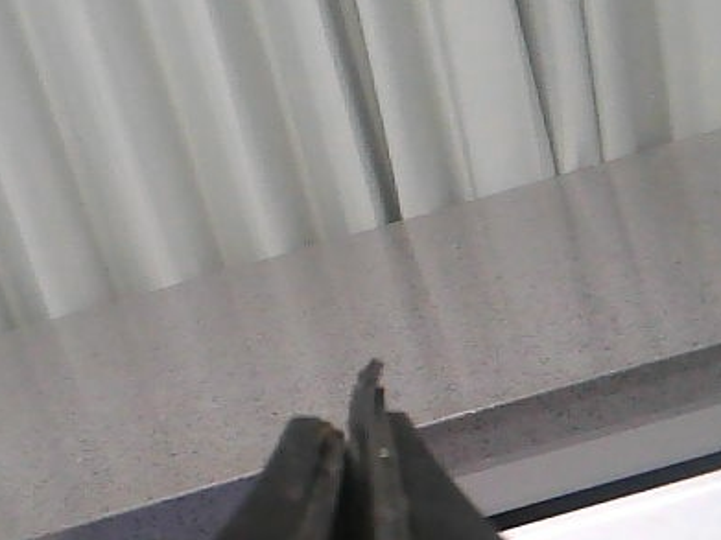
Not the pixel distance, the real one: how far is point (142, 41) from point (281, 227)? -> about 30.1 cm
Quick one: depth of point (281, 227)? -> about 123.2 cm
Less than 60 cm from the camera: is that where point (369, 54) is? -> no
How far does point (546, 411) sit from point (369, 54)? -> about 68.1 cm
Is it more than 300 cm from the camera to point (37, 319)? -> no
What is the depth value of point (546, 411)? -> about 62.7 cm
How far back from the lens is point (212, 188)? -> about 122.4 cm
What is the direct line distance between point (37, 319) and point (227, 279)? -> about 28.4 cm
